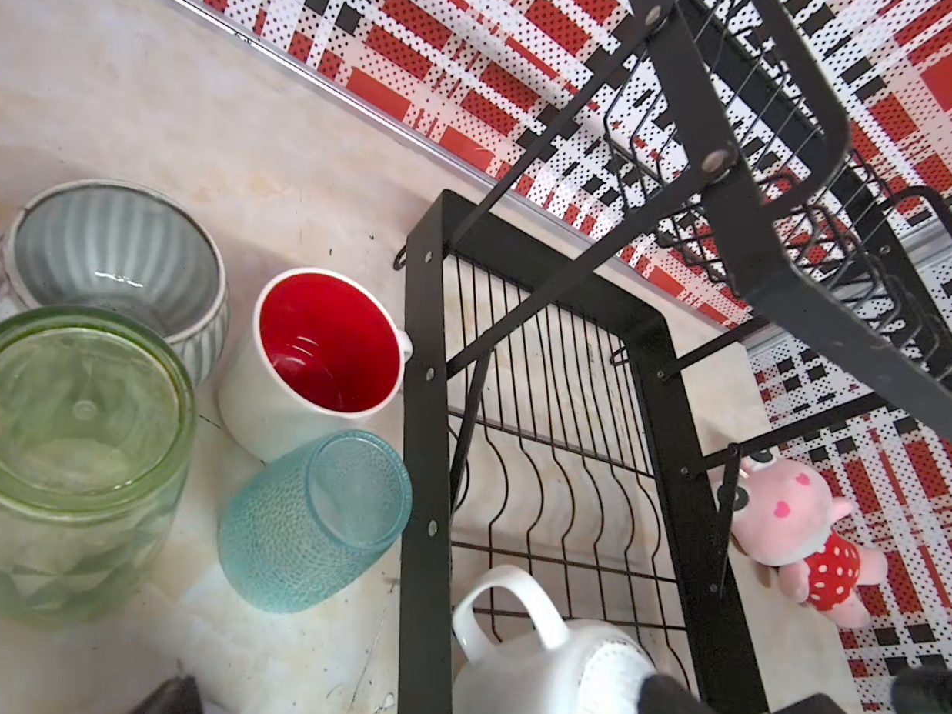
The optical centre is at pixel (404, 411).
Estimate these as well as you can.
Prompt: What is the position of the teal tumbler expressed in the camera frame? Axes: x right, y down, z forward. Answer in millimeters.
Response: -45, 45, 218

